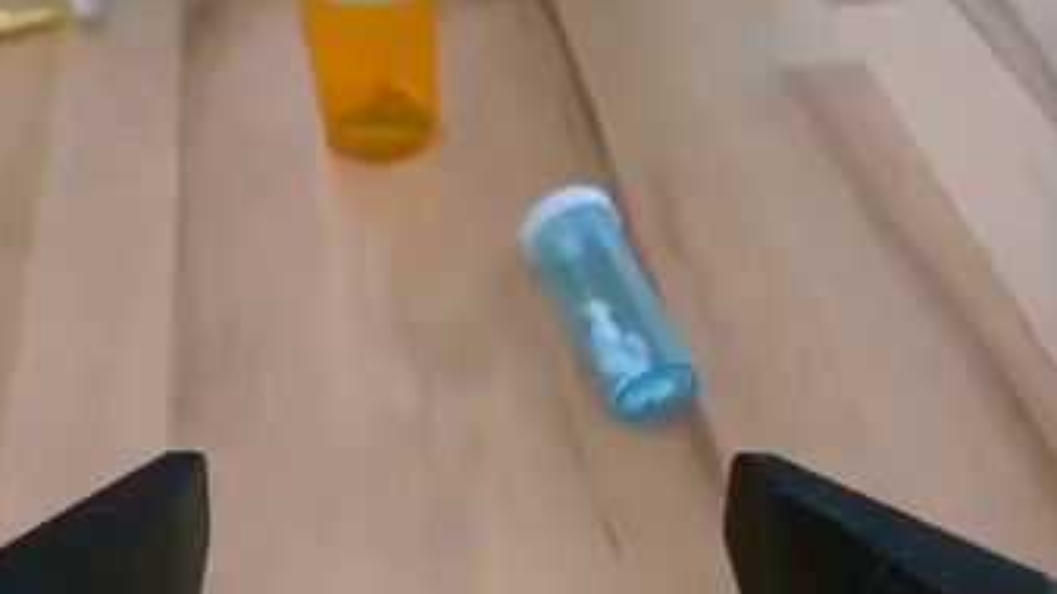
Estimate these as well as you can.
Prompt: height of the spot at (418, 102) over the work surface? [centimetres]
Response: 1.8 cm

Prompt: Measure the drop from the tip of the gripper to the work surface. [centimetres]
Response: 12.9 cm

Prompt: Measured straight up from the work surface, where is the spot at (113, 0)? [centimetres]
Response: 0.0 cm

